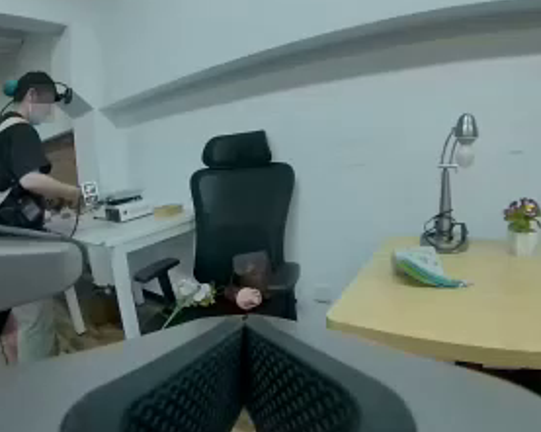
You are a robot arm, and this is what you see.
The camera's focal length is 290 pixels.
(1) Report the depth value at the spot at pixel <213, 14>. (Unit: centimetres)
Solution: 119.6 cm
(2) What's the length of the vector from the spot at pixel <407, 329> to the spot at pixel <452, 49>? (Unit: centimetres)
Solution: 101.1 cm
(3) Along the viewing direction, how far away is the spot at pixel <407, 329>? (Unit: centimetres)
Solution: 49.7 cm
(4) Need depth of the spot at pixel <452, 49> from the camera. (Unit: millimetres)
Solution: 912 mm
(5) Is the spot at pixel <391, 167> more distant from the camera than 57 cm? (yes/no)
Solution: yes
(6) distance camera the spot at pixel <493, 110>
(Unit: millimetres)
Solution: 904 mm
